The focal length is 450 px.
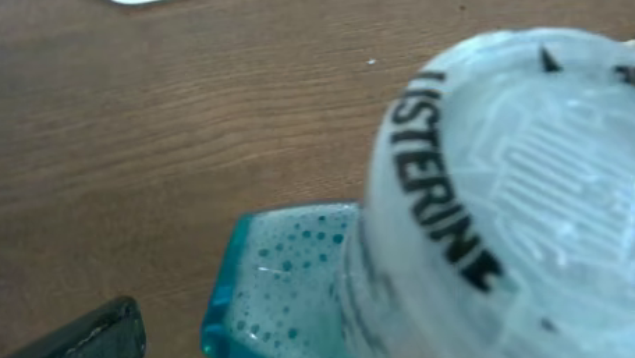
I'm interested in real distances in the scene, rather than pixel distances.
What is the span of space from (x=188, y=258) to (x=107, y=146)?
0.072 meters

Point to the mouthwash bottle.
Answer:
(559, 188)

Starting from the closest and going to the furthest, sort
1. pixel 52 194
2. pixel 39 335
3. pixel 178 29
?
pixel 39 335 < pixel 52 194 < pixel 178 29

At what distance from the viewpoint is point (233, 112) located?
9.37 inches

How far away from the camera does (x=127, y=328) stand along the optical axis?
0.094 m

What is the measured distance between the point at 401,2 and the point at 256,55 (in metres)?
0.096

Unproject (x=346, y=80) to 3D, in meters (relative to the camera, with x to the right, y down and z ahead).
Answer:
(0.016, -0.054, 0.246)

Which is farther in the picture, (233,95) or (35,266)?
(233,95)

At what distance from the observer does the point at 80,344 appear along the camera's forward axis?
80 millimetres

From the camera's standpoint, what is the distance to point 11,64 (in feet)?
0.828

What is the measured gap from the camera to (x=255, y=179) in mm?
221

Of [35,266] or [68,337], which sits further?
[35,266]

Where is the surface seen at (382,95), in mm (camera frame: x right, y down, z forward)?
(36, -45, 242)

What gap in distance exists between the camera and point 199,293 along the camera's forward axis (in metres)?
0.199

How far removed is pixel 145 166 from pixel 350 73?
0.380 feet

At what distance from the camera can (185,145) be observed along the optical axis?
0.230 meters

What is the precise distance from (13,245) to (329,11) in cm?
19.9

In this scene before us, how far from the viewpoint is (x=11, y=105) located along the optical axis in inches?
9.48
